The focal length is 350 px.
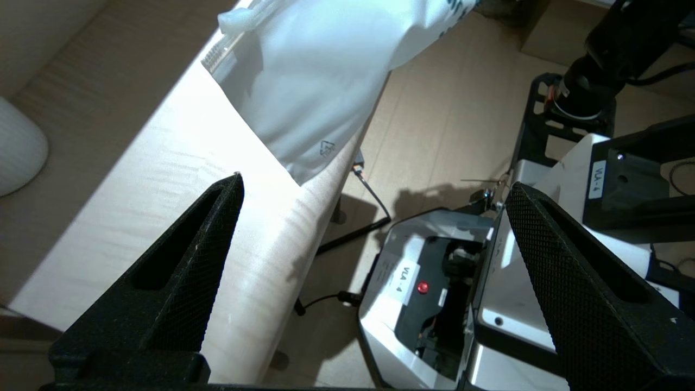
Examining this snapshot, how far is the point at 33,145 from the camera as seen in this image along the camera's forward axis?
332 mm

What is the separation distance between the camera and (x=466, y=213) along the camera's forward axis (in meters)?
0.918

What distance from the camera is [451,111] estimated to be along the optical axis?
1353mm

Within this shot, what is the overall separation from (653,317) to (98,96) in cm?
48.0

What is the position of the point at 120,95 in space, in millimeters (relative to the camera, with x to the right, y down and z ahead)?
(-251, -118, 387)

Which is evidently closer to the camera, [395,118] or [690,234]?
[690,234]

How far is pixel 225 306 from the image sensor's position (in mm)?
301

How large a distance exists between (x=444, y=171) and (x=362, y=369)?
700 millimetres

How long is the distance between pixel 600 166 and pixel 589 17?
51.08 inches

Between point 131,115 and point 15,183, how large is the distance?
11.9 cm

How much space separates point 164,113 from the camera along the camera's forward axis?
1.243 ft

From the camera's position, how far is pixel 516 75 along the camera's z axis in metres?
1.449

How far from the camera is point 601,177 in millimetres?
307

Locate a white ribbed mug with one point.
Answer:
(17, 147)

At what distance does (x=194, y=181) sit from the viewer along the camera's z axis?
347 millimetres

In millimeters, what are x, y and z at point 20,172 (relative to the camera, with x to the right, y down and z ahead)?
(-304, -27, 325)

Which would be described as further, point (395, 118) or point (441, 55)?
point (441, 55)

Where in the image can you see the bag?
[315, 82]

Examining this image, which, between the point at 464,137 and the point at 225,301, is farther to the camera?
the point at 464,137
